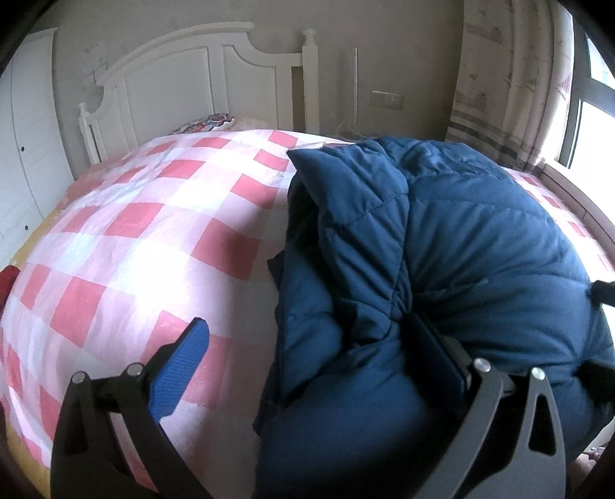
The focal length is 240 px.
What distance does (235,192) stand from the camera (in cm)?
28.5

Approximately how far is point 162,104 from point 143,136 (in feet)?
0.815

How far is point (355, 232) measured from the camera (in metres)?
0.118

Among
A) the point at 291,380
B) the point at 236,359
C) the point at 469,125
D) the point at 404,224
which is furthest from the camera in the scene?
the point at 469,125

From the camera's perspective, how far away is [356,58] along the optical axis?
0.834 metres

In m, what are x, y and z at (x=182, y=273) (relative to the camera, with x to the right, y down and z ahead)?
(-0.104, 0.017, 0.179)

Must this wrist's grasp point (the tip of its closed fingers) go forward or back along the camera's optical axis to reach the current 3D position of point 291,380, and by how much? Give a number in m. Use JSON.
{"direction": "back", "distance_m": 0.037}

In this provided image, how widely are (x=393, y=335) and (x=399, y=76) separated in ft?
4.183

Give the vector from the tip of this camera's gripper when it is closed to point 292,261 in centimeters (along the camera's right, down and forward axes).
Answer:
(-0.8, -2.9, 1.2)

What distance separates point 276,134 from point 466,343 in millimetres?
514

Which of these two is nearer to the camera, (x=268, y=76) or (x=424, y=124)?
(x=268, y=76)

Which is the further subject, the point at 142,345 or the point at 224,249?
the point at 224,249

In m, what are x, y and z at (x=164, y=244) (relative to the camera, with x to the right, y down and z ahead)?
(-0.129, -0.007, 0.187)

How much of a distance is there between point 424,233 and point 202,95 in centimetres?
129.7

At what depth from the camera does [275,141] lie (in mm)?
453

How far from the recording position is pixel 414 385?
0.083 m

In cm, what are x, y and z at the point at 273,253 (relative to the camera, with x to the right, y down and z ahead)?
(-3.3, 0.0, 23.1)

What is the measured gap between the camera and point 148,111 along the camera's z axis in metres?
0.955

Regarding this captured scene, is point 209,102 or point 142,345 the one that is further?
point 209,102

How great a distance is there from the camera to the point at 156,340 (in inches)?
5.14

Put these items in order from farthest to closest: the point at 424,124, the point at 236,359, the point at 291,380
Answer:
the point at 424,124 → the point at 236,359 → the point at 291,380

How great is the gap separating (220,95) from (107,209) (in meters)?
1.060

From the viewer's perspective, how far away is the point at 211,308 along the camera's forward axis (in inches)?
6.77

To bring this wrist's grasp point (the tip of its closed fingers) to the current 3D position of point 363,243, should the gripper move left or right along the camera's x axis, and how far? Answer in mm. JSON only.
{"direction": "right", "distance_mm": 29}

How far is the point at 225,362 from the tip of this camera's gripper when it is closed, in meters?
0.071

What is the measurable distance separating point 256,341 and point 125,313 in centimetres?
10.2

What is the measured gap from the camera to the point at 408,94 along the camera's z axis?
0.936 meters
